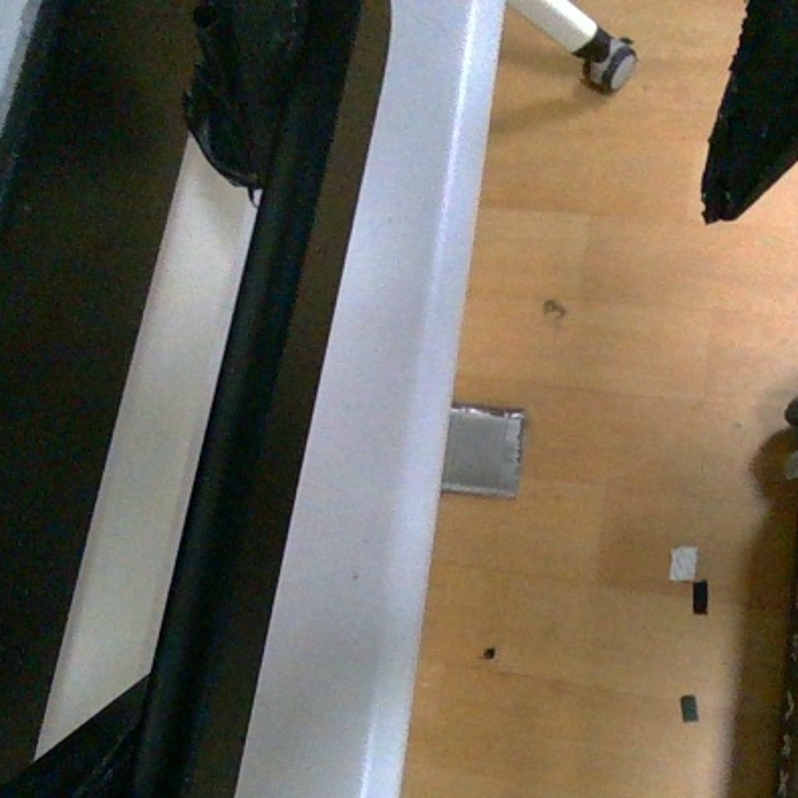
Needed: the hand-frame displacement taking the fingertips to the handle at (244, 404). left 29 mm, up 36 mm, back 0 mm
